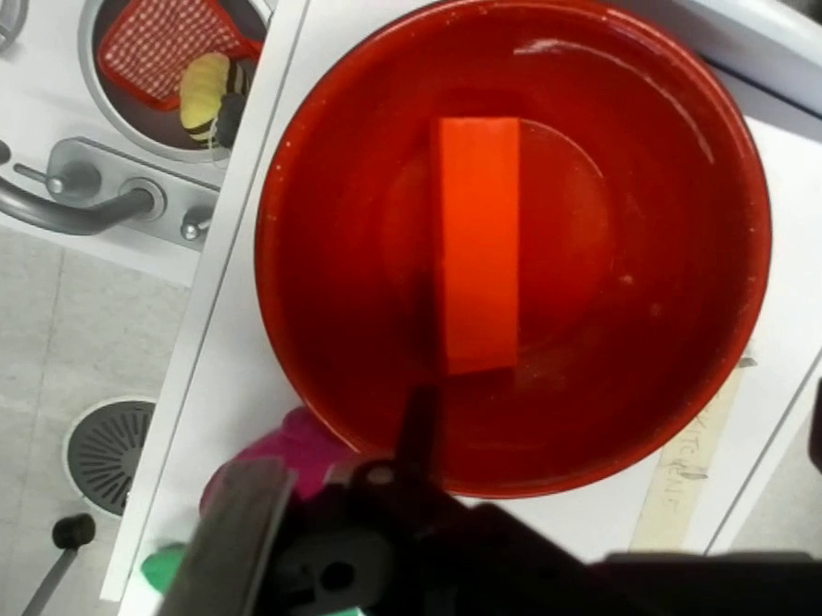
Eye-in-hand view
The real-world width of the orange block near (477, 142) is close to 0.03m.
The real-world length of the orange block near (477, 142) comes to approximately 0.09m.
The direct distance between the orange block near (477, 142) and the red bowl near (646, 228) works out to 0.07m.
